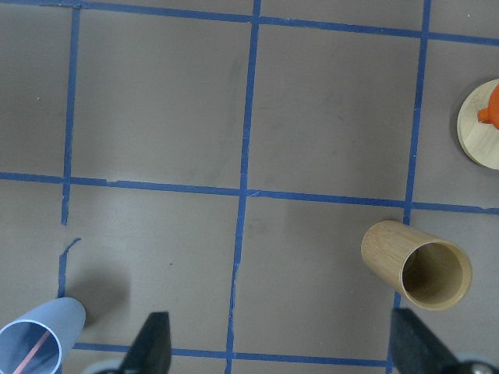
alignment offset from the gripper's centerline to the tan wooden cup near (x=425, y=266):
Right 21.9 centimetres, down 8.4 centimetres.
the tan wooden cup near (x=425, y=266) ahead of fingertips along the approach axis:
31.6 centimetres.
